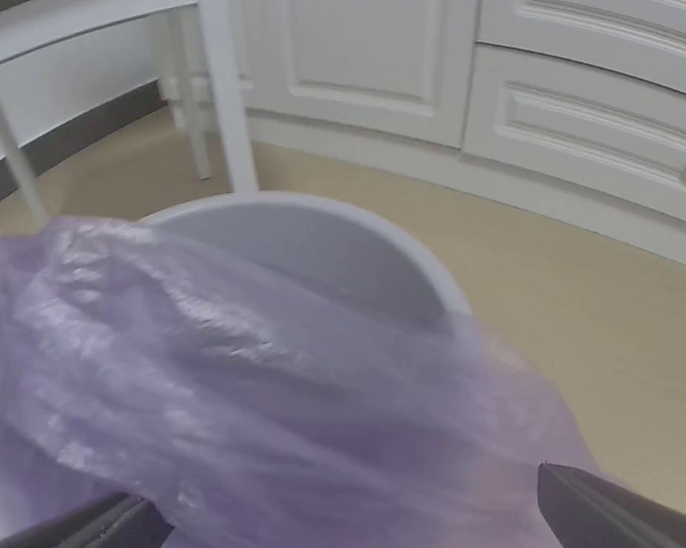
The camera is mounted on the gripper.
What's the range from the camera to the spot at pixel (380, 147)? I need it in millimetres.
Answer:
709mm
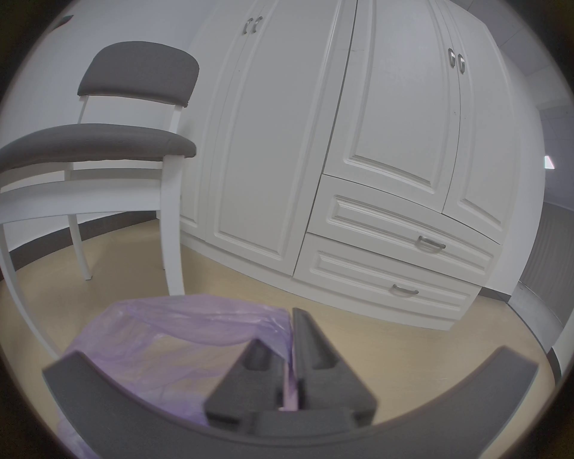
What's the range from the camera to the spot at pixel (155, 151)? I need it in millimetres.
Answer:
121mm
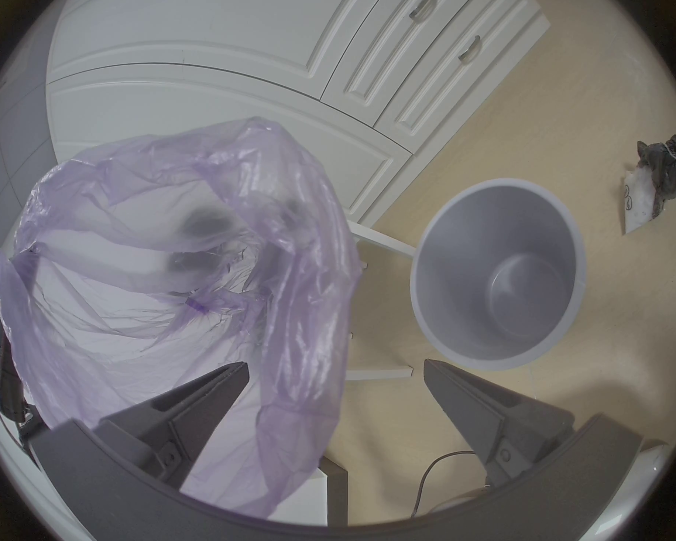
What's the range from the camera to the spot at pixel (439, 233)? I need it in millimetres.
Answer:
280mm
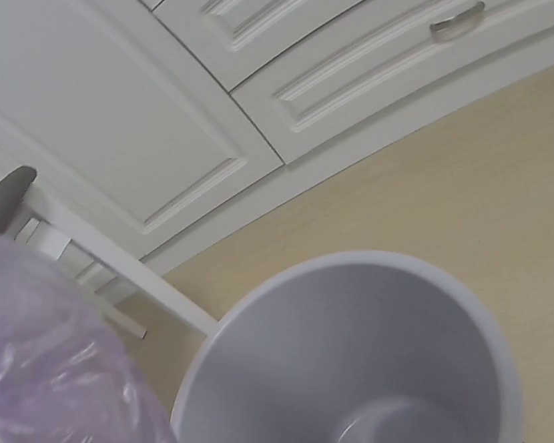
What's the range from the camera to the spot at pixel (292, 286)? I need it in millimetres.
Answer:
269mm
